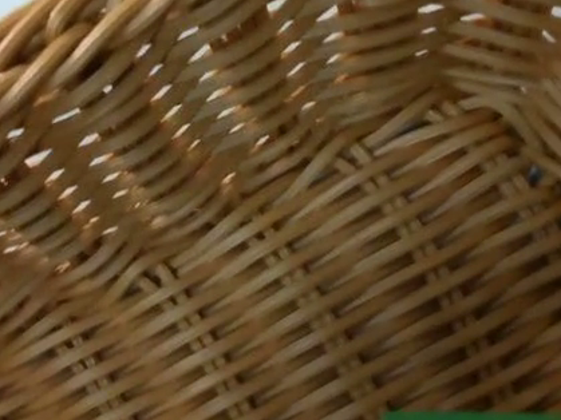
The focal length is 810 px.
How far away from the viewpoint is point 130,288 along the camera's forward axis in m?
0.17

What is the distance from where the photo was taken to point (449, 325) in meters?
0.17

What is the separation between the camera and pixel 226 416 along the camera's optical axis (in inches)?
6.65

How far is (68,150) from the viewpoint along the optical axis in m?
0.14

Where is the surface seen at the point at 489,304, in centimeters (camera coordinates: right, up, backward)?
(4.2, -1.9, -16.7)

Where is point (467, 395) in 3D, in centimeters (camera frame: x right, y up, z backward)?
(3.7, -3.7, -16.3)

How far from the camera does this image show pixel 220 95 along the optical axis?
0.500 feet

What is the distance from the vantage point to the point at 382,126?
174 mm

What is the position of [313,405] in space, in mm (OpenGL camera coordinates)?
(7, -40, -166)

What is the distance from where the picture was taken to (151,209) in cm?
16.4

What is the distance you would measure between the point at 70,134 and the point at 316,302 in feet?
0.20

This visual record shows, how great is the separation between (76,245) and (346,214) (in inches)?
2.21

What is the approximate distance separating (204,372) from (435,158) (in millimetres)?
66

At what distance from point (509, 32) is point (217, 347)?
8.5 centimetres

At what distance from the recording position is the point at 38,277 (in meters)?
0.17

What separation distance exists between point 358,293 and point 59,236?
6.2cm

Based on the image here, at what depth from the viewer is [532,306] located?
0.17 metres
